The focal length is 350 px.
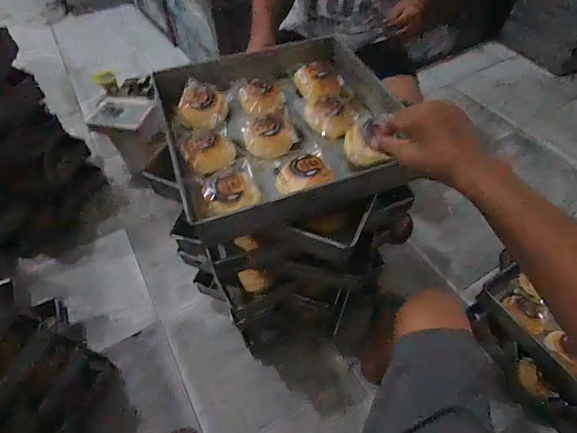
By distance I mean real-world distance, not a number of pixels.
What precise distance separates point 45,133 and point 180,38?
101.6 cm

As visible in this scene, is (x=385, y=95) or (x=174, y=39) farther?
(x=174, y=39)

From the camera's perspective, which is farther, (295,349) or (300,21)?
(300,21)

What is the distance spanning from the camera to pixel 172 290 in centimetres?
107.6

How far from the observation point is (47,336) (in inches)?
31.62

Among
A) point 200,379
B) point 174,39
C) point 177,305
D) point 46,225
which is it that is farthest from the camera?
point 174,39

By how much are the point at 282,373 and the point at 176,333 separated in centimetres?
32.7

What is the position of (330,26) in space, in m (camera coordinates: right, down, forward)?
(0.121, -0.540, 0.978)

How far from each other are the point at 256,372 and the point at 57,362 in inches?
18.49

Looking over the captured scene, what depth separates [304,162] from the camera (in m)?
0.579

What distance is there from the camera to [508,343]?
36.4cm

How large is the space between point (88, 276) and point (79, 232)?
179mm

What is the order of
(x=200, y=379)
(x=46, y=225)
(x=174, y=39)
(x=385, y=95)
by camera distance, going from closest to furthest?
(x=385, y=95)
(x=200, y=379)
(x=46, y=225)
(x=174, y=39)

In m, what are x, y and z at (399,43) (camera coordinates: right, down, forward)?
(0.303, -0.472, 0.935)

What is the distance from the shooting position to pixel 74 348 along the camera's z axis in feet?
2.796

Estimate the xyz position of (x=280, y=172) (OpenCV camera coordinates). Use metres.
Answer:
(-0.013, -0.075, 0.585)

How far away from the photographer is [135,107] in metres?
1.204

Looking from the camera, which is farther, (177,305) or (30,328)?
(177,305)

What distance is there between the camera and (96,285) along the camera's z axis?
1.170 metres

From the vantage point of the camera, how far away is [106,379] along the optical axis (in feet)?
2.923

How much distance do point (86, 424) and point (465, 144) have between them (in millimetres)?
957

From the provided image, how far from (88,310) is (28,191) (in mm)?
434

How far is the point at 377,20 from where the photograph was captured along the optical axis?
0.940 meters
